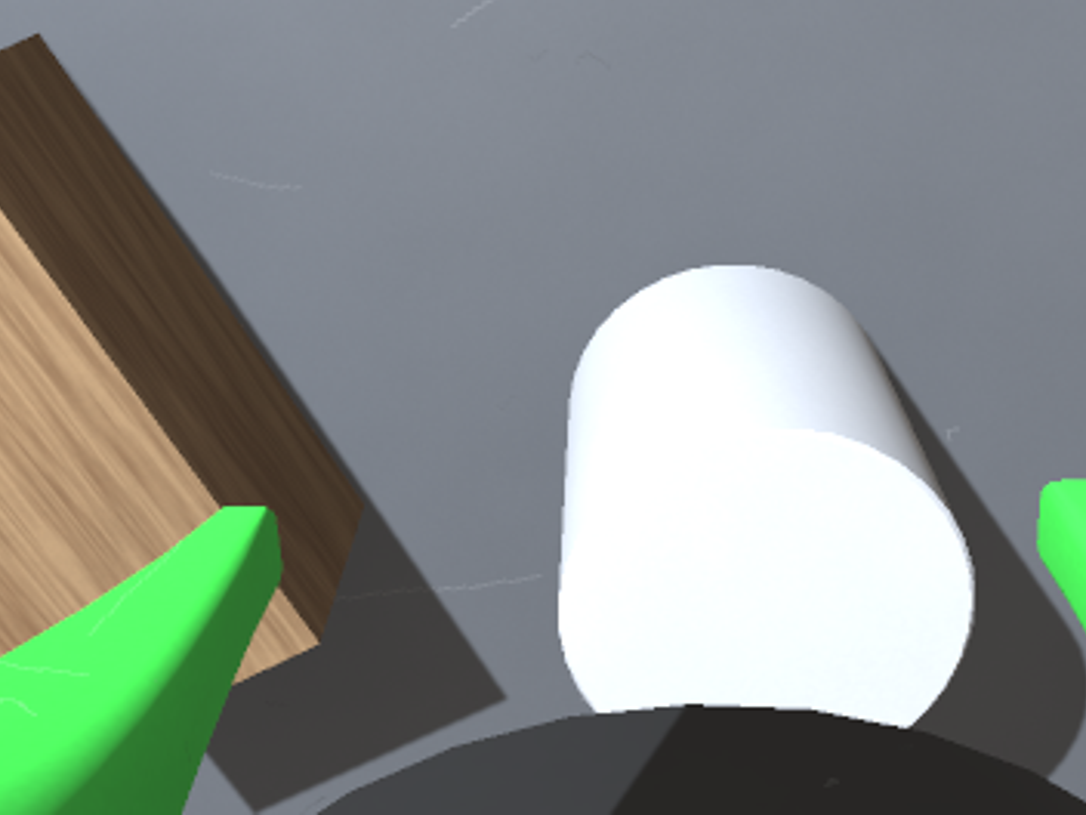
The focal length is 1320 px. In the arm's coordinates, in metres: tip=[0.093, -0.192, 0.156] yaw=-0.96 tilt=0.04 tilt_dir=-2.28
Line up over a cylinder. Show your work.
Cylinder: at (754, 510)
Where the gripper would land: (640, 280)
Error right in the picture: about 0.011 m
Error up in the picture: about -0.007 m
Picture right, in the arm's axes = (cos(yaw), sin(yaw)) = (cos(-0.96), sin(-0.96)) = (0.574, -0.819)
Picture up, in the arm's axes = (-sin(yaw), cos(yaw)) = (0.819, 0.574)
Move = error right * picture right + error up * picture up = 0.011 * (0.574, -0.819) + (-0.007) * (0.819, 0.574) = (0.001, -0.013) m
New position = tip + move = (0.093, -0.192) + (0.001, -0.013) = (0.094, -0.205) m
Distance to move = sqrt(0.001^2 + (-0.013)^2) = 0.013 m
Lined up already (within 0.02 m)? 0.013 < 0.02, so yes
